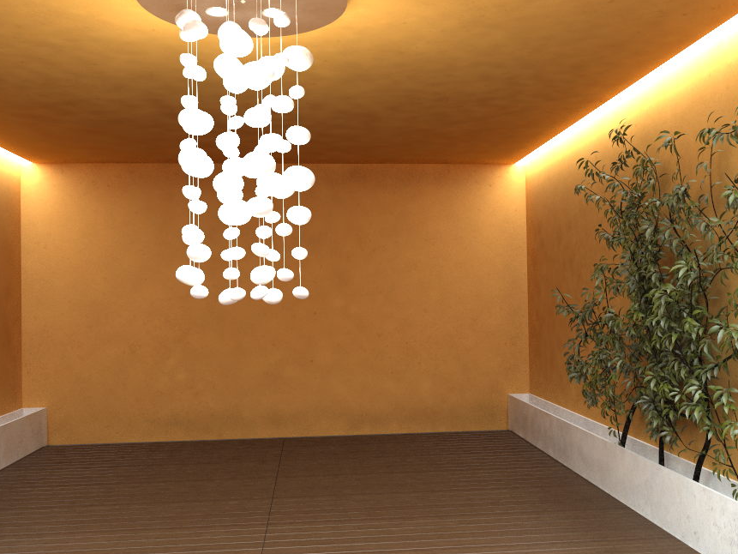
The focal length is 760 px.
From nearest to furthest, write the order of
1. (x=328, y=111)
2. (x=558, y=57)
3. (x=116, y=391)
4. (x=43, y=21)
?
(x=43, y=21)
(x=558, y=57)
(x=328, y=111)
(x=116, y=391)

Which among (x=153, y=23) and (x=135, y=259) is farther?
(x=135, y=259)

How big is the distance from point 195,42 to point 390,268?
14.4 feet

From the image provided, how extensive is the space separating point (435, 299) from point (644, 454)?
3.39 metres

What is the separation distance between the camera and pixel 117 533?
4.90 m

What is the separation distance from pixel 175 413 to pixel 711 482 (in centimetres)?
556

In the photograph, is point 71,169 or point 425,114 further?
point 71,169

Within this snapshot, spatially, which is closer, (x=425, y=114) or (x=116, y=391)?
(x=425, y=114)

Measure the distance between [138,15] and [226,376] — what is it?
4.93 metres

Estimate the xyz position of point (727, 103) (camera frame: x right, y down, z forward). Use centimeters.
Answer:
(210, -102, 441)

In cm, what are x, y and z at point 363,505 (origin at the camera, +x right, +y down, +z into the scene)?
(-4, 164, 544)

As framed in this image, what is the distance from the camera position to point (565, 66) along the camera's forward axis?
4985 mm

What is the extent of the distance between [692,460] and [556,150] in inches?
142

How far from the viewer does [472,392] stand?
8.49 metres

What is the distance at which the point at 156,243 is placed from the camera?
27.2ft

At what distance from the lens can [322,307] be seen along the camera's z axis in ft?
27.5

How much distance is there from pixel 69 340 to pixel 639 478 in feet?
19.5

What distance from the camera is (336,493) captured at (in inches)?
228

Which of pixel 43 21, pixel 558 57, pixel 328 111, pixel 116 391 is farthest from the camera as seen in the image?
pixel 116 391

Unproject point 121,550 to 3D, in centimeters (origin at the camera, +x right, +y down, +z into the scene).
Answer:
(-148, 164, 456)

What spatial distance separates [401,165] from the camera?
335 inches

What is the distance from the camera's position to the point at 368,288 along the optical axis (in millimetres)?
8437

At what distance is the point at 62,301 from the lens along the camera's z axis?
8187 mm
